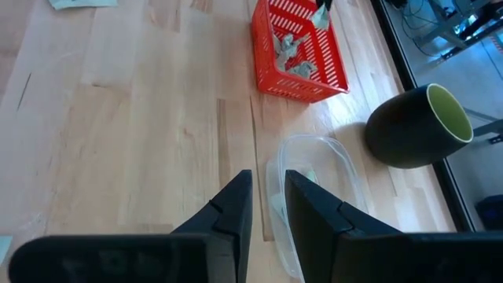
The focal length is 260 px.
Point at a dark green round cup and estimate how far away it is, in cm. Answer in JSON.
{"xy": [418, 128], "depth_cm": 30.9}
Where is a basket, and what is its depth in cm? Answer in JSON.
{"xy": [281, 16], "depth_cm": 37.4}
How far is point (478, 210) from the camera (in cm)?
205.9
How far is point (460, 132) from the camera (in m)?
0.328
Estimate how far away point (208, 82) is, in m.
0.293
